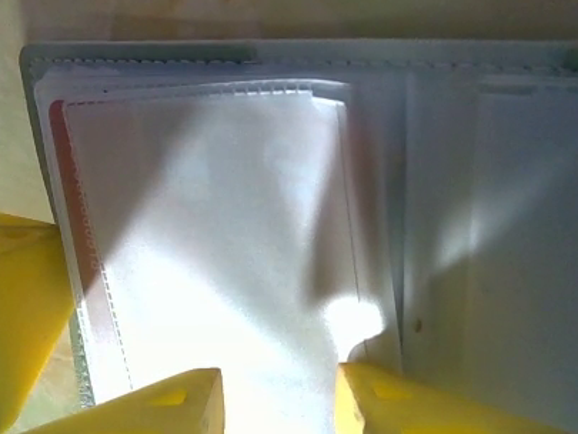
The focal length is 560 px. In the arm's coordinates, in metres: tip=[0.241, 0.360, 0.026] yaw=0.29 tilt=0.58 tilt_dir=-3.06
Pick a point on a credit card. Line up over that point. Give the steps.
Credit card: pixel (64, 189)
Going straight down, the gripper lands at: (296, 376)
Offset right in the picture ~ -0.046 m
Offset up in the picture ~ 0.030 m
Picture right, in the arm's axes = (cos(yaw), sin(yaw)) = (cos(0.29), sin(0.29)) = (0.958, 0.286)
Picture up, in the arm's axes = (-sin(yaw), cos(yaw)) = (-0.286, 0.958)
Move = offset right * picture right + offset up * picture up = -0.046 * (0.958, 0.286) + 0.030 * (-0.286, 0.958) = (-0.053, 0.016) m
Goal = tip + move = (0.241, 0.360) + (-0.053, 0.016) = (0.188, 0.376) m
Length of the move = sqrt((-0.053)**2 + 0.016**2) = 0.055 m
Already lined up (within 0.02 m)? 0.055 >= 0.02, so no
